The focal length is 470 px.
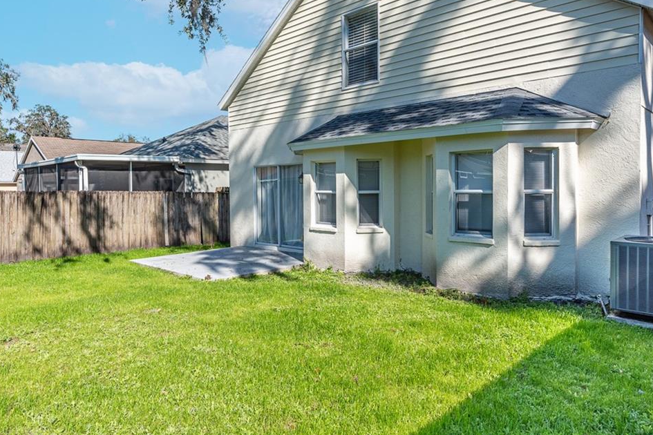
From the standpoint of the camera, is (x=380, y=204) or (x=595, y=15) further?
(x=380, y=204)

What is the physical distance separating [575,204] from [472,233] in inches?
64.3

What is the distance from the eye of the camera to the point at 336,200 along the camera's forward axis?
395 inches

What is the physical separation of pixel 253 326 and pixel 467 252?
12.9 ft

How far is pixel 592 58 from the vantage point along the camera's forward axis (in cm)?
777

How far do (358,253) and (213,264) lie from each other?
362cm

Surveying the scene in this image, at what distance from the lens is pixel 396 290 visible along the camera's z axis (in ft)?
28.1

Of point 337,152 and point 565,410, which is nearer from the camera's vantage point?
point 565,410

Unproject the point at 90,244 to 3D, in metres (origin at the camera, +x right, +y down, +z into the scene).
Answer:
(-7.05, 0.82, 13.75)

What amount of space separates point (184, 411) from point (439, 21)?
334 inches

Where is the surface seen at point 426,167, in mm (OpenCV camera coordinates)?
(1917, -976, 9370)

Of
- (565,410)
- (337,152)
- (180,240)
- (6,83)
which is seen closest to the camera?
(565,410)

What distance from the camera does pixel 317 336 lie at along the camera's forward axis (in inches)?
232

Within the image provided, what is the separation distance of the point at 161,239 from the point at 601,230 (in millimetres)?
12414

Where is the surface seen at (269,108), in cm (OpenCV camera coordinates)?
(-161, -299, 1295)

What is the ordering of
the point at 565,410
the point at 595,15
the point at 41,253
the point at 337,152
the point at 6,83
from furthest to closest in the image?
the point at 6,83 > the point at 41,253 > the point at 337,152 > the point at 595,15 > the point at 565,410

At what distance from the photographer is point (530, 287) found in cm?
776

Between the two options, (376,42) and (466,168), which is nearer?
(466,168)

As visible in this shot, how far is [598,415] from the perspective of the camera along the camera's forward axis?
3.78 meters

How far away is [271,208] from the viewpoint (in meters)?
13.2

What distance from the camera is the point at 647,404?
399 cm

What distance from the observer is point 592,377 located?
180 inches

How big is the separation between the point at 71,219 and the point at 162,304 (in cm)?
768
